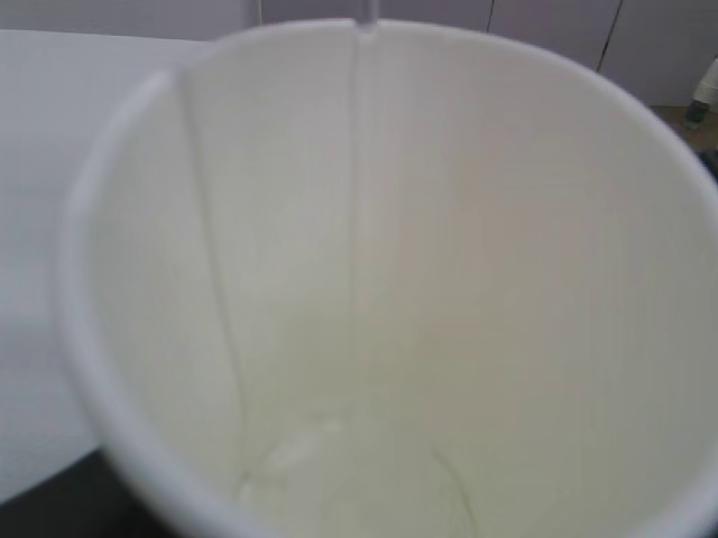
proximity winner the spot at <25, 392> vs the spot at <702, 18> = spot at <25, 392>
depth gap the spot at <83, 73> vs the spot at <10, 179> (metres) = 0.11
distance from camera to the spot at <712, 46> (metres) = 1.67
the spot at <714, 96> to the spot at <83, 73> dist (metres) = 1.89
